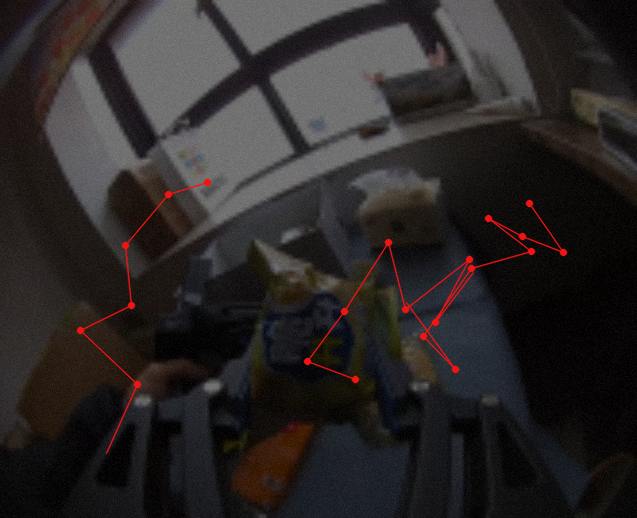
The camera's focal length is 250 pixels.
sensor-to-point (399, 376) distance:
8 cm
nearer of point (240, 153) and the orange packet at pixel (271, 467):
The orange packet at pixel (271, 467)
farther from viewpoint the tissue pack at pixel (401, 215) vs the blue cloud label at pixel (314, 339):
The tissue pack
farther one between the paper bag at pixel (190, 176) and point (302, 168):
The paper bag at pixel (190, 176)
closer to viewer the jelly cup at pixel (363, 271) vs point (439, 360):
Point (439, 360)
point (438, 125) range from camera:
45 cm
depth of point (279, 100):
84 cm
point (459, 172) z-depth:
41 cm
